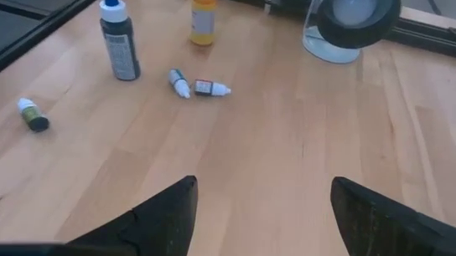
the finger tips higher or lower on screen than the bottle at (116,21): lower
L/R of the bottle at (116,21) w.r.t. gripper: left
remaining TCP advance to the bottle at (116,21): 24 cm
